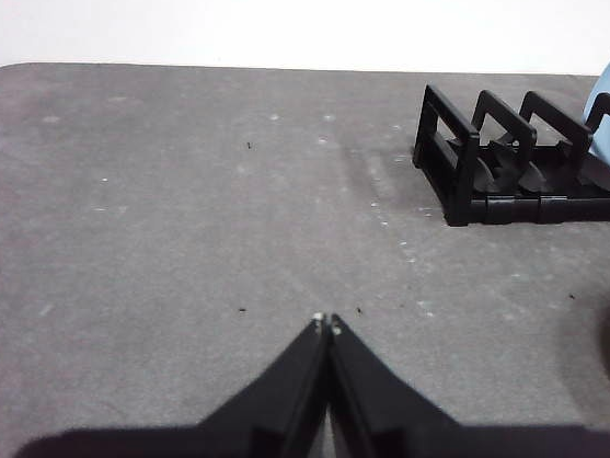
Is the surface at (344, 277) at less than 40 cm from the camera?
yes
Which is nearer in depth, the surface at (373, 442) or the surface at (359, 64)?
The surface at (373, 442).
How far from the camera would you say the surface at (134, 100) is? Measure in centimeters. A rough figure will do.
I'd say 59 cm.
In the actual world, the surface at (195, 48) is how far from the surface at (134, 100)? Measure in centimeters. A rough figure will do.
The distance is about 16 cm.
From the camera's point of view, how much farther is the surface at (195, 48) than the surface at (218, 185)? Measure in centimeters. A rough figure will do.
It's 28 cm farther away.
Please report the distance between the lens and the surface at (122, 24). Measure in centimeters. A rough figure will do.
It's about 68 cm away.
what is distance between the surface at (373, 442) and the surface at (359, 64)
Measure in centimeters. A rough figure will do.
73 cm
